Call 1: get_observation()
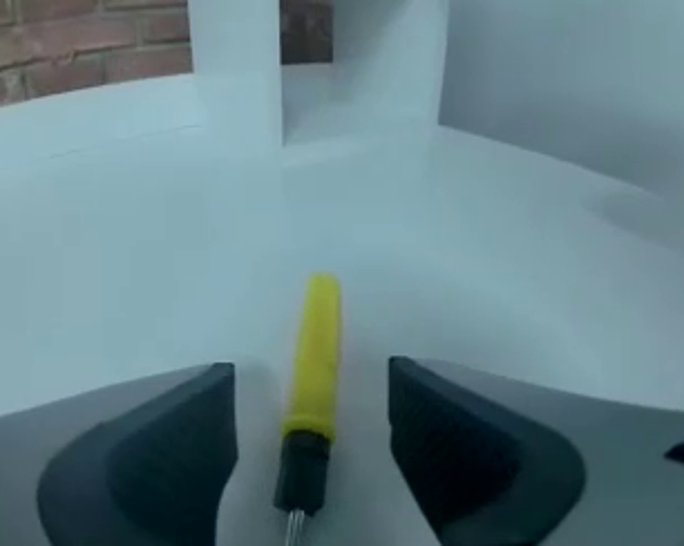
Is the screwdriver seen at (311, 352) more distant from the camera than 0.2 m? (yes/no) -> no
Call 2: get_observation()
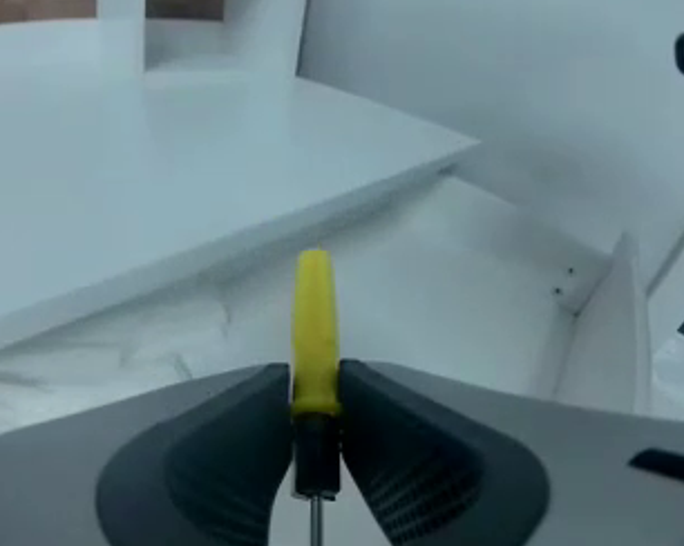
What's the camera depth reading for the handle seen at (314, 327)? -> The handle seen at (314, 327) sits about 0.12 m away.
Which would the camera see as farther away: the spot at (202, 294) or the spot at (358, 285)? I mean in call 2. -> The spot at (358, 285) is further.
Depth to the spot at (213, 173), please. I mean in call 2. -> 0.21 m from the camera.
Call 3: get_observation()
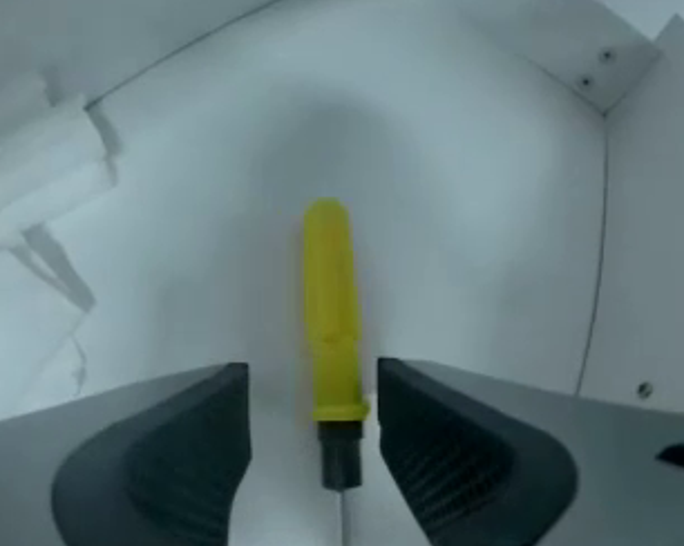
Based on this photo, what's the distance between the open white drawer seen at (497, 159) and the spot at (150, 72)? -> About 0.21 m.
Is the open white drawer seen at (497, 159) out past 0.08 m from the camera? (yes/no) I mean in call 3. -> yes
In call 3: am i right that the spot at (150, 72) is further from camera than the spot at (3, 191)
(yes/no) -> yes
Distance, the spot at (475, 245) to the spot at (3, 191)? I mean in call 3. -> approx 0.21 m
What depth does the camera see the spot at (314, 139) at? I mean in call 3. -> Somewhere near 0.16 m.
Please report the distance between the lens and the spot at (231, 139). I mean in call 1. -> Roughly 0.37 m from the viewpoint.
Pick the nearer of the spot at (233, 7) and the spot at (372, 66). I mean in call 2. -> I'd say the spot at (233, 7).
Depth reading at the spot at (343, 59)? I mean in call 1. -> Its depth is about 0.53 m.
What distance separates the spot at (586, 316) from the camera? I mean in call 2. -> 0.33 m or so.
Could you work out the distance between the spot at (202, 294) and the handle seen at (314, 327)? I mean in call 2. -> Around 0.17 m, point to point.
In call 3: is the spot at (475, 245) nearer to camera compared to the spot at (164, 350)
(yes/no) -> no
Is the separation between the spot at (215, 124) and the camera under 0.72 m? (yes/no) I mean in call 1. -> yes
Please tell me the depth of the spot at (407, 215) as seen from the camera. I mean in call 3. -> That's 0.16 m.
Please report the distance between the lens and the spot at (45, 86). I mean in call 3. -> The depth is 0.11 m.
